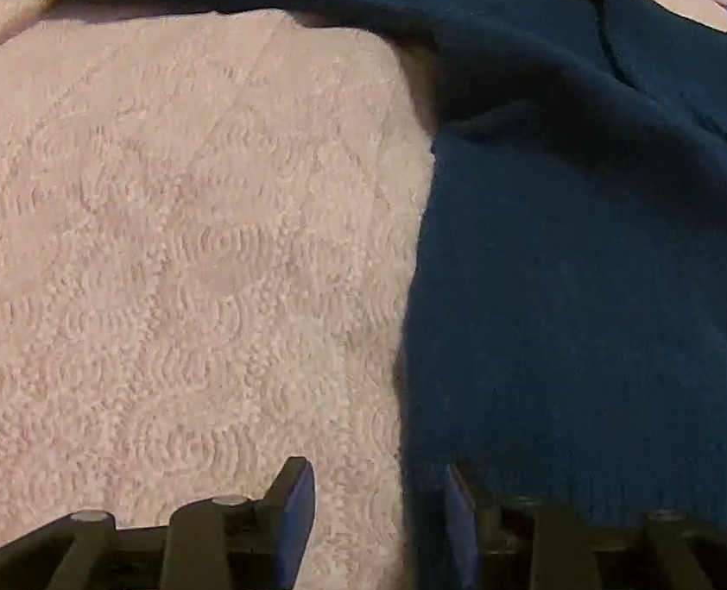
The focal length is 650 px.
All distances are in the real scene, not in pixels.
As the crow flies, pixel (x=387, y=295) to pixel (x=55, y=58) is 20.2 centimeters.
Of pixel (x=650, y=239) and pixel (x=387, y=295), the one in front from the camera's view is pixel (x=387, y=295).
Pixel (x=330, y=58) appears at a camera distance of 31.2 centimeters.
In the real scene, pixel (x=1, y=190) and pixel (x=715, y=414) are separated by 29.8 centimeters, point to point.
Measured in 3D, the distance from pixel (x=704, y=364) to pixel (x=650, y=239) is 7.0 centimeters.
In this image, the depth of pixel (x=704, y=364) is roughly 24.7 centimeters.
